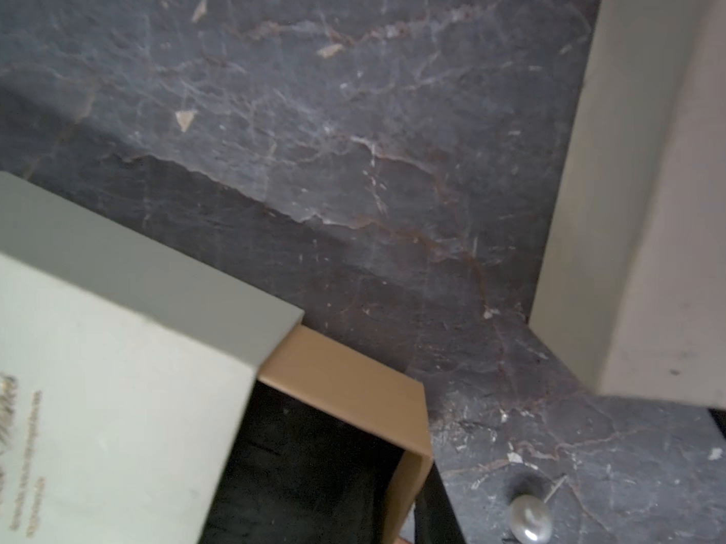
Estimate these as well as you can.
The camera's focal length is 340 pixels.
tool-frame planar fingertip move to the box at (712, 284) ... right: 5.8 centimetres; up: 6.2 centimetres
